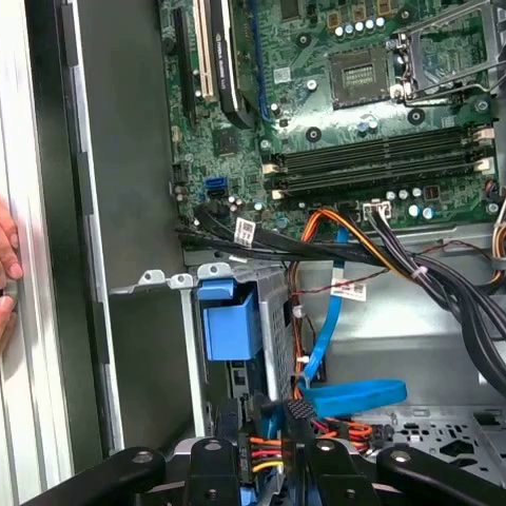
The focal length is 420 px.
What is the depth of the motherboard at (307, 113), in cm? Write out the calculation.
True size ~ 24.6 cm
Edges: (169, 121), (493, 103)
Size in the image = sqrt((493 - 169)**2 + (121 - 103)**2) = 324 px
Depth = focal length * true size / size in the image = 420 * 24.6 / 324 = 31.9 cm
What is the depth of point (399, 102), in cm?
30.6
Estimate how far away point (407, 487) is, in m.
0.103
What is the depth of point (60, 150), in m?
0.208
